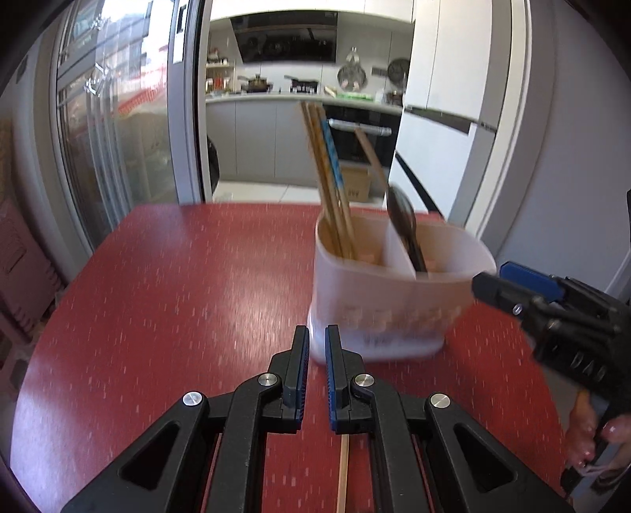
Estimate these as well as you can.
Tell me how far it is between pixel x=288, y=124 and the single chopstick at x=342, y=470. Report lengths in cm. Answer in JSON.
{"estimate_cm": 195.8}
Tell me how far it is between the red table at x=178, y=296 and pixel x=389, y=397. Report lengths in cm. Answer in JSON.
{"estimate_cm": 30.0}
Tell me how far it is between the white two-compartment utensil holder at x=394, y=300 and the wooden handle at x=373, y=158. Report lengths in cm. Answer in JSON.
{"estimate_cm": 12.5}
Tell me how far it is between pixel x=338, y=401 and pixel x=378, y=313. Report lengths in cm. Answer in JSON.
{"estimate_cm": 12.3}
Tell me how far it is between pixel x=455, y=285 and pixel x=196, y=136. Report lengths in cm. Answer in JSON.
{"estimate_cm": 55.4}
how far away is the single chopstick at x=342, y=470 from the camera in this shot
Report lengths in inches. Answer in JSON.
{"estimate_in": 5.9}
